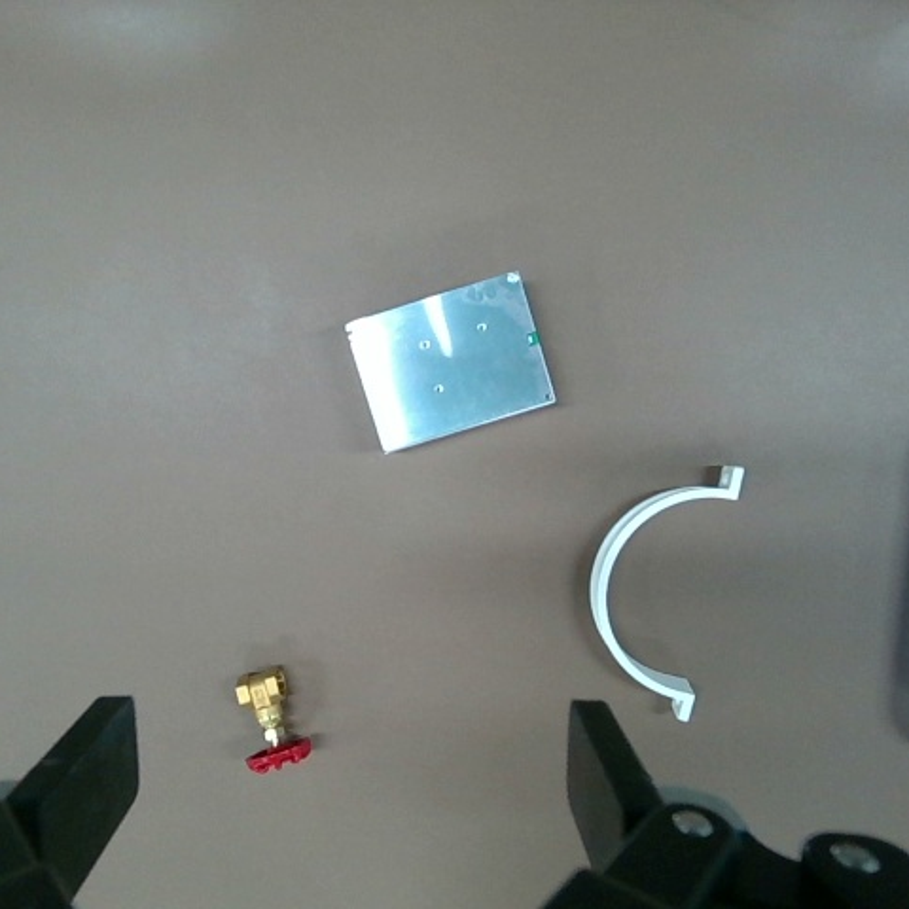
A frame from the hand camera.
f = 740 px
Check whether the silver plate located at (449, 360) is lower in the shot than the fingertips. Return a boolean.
False
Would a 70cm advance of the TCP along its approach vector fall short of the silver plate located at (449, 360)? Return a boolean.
False
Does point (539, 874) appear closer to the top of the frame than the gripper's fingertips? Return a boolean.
False
